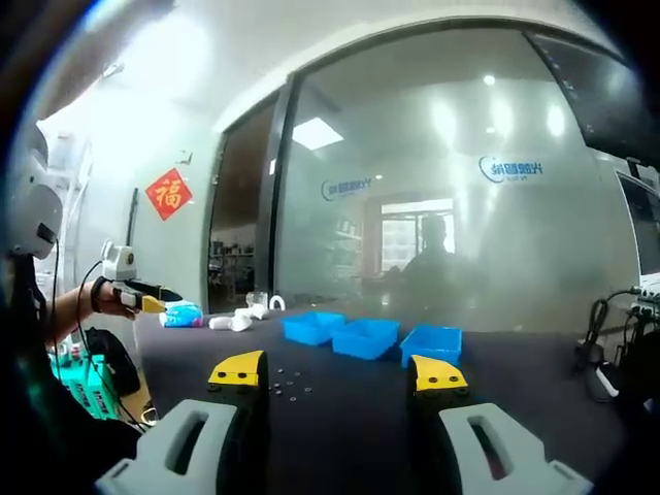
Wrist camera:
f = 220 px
Is point 456,85 more distant from the camera than 38 centimetres?
Answer: Yes.
How much distance separates the camera from point 298,193 in centimeters? Digits only.
Answer: 101.6
What's the depth to point 318,202 in centimeters? Digits only.
Answer: 94.1
Now find how far point 348,187 is from point 342,256. Report lengths in centimeters. Digits only.
Answer: 28.1
Distance of point 342,256 from the lens in centimeters? Digits only.
Answer: 85.6
